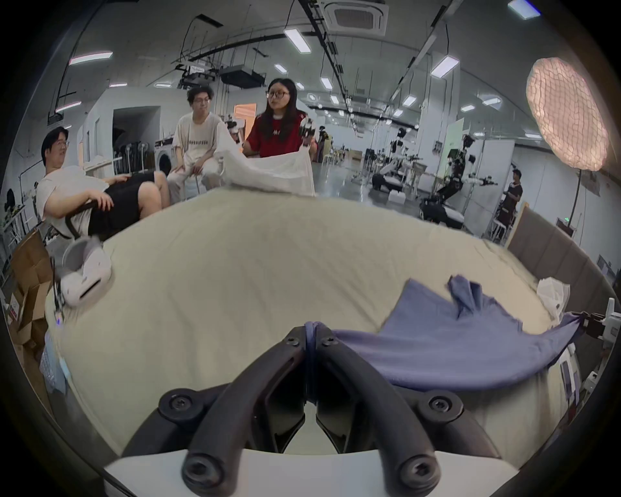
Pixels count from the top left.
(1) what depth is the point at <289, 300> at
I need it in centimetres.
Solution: 33.5 cm.
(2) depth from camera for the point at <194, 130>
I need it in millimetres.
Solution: 1211 mm.
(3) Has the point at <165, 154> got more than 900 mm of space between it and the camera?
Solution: Yes.
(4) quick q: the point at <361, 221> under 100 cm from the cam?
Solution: Yes.
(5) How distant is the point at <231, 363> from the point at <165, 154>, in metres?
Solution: 2.597 m.
